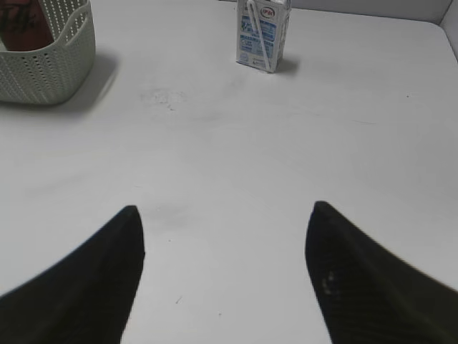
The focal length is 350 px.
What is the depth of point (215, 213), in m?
0.384
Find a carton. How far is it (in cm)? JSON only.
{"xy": [273, 12], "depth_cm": 47.2}
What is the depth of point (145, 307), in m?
0.321
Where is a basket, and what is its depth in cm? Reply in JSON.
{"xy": [44, 77], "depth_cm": 41.8}
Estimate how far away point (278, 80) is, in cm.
53.1
